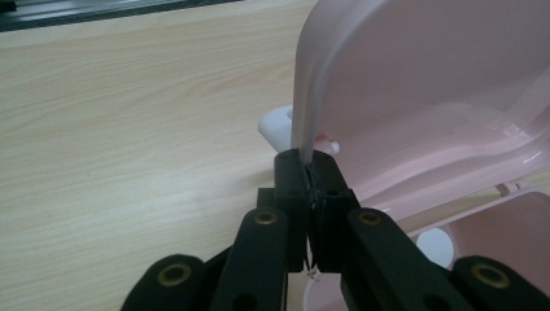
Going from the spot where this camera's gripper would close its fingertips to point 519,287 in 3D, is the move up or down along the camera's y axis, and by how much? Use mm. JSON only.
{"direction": "down", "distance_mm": 18}

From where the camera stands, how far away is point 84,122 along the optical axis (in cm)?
30.1

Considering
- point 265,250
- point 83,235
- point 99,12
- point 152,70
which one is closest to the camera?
point 265,250

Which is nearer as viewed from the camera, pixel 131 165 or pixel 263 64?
pixel 131 165

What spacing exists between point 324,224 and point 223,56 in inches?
11.96

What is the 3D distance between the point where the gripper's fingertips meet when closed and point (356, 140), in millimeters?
90

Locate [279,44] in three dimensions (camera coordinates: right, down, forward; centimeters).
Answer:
(0.5, -13.9, 35.2)

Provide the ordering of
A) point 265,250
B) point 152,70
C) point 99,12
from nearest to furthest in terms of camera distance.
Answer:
point 265,250, point 152,70, point 99,12

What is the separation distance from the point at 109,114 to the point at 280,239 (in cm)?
30.9

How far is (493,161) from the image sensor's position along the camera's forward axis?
0.207 metres

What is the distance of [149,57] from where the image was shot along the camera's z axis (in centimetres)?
32.6

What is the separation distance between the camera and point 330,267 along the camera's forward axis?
0.082m

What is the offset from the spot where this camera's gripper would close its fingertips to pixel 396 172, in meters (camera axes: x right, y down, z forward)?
(0.075, 0.005, 0.083)

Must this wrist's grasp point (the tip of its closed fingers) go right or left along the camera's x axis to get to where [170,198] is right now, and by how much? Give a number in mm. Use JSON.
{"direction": "left", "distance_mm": 121}

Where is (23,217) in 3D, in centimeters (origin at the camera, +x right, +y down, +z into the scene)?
(-24.8, 6.1, 27.6)

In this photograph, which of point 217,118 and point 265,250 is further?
point 217,118

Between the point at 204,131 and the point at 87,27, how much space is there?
0.597ft

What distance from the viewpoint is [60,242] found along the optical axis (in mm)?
275

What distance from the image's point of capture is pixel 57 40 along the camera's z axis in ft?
1.029

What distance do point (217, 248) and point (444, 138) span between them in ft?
0.764

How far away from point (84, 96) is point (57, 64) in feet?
0.160

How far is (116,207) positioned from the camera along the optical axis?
0.947 ft

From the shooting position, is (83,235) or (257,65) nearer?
(83,235)

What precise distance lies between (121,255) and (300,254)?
267mm

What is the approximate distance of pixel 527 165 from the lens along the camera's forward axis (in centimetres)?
21.2

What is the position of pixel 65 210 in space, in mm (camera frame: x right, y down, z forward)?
(-212, 55, 282)

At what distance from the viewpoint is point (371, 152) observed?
0.636 feet
